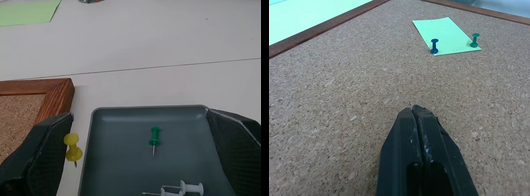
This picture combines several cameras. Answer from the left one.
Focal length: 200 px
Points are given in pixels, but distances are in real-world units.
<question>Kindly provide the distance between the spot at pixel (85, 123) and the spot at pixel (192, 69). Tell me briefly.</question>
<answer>Around 12.5 cm.</answer>
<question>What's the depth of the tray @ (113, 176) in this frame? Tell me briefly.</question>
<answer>Around 12.7 cm.</answer>
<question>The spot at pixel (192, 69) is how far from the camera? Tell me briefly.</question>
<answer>Approximately 21.1 cm.</answer>
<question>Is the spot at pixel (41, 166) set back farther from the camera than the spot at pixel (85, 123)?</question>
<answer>No.</answer>
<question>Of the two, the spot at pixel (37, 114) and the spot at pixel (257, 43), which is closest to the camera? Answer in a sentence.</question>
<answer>The spot at pixel (37, 114) is closest.</answer>
